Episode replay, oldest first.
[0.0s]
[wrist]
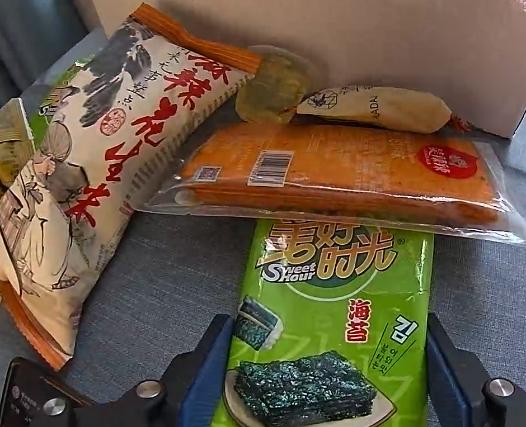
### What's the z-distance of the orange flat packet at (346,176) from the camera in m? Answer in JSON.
{"result_m": 0.123}

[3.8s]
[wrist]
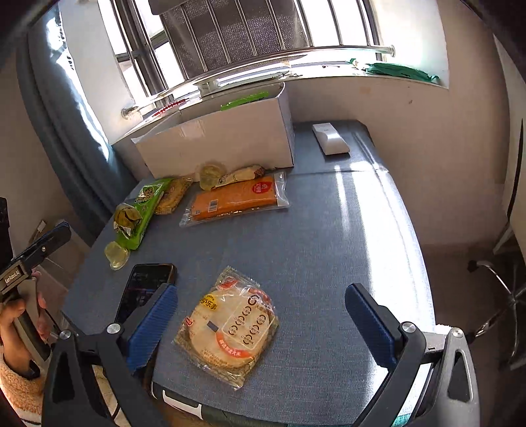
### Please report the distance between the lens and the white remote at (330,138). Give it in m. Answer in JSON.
{"result_m": 0.312}

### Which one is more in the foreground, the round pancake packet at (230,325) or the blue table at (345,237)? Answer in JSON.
{"result": "round pancake packet"}

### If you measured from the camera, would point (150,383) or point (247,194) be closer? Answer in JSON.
{"result": "point (150,383)"}

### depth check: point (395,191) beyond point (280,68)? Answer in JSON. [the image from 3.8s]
{"result": false}

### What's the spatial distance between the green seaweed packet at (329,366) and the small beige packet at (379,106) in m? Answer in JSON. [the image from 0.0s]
{"result_m": 0.107}

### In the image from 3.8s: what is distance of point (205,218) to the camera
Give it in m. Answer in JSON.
{"result_m": 0.281}

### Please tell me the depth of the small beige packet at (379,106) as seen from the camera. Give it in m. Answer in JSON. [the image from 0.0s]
{"result_m": 0.138}

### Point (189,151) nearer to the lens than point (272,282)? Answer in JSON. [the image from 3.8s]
{"result": false}

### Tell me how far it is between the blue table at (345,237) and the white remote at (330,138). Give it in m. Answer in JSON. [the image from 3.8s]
{"result_m": 0.199}

